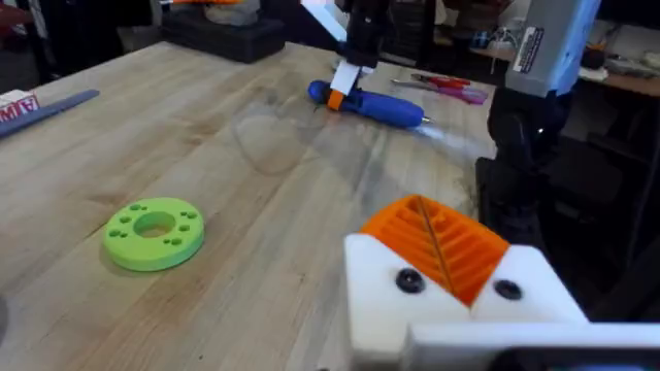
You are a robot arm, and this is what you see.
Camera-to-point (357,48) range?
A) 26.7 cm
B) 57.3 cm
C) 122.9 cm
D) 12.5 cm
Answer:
B
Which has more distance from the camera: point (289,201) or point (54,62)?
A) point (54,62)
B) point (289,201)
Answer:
A
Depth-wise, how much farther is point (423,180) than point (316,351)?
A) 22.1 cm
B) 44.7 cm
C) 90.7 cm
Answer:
A
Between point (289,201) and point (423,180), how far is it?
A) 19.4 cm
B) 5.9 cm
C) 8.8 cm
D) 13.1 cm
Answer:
A
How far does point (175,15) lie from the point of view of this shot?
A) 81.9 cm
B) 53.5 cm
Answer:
A
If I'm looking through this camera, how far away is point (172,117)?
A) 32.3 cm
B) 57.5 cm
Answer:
B
